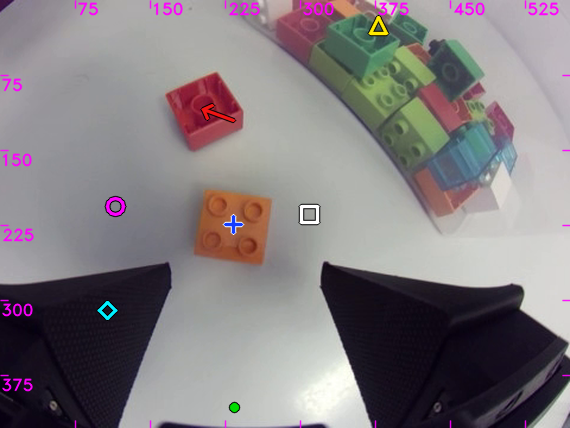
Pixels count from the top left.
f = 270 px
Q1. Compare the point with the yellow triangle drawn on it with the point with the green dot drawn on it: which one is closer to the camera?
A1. Pretty sure it's the point with the yellow triangle drawn on it.

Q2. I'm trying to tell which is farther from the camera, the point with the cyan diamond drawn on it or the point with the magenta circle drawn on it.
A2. It's the point with the magenta circle drawn on it.

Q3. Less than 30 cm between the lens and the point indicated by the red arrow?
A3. yes

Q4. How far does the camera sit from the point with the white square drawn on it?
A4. The depth is 14.7 cm.

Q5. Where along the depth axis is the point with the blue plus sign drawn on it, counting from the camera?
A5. 12.0 cm, roughly.

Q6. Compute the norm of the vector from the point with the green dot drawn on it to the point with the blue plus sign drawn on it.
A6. About 10.2 cm, straight-line.

